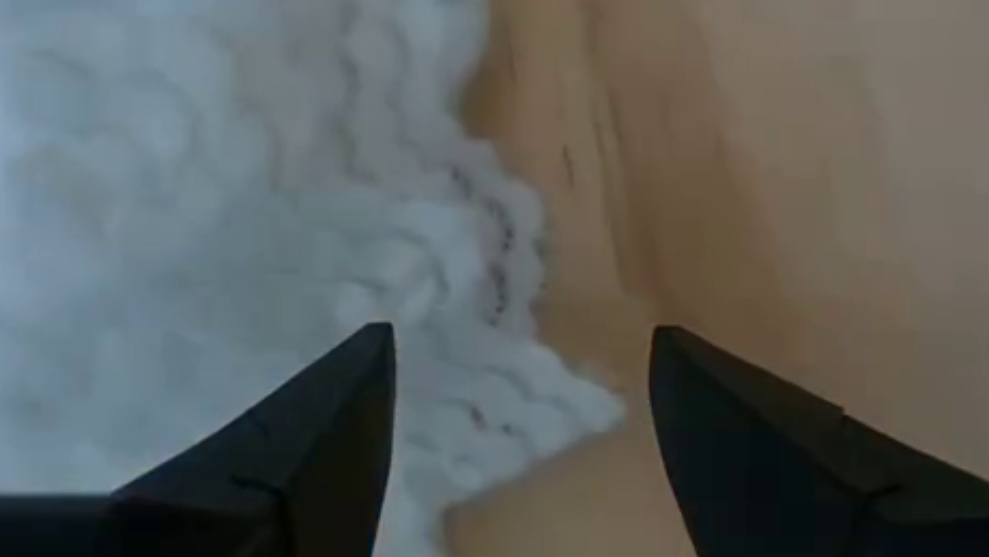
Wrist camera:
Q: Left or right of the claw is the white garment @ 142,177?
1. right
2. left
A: 2. left
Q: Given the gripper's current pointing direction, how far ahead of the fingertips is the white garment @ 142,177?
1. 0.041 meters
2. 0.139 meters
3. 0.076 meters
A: 1. 0.041 meters
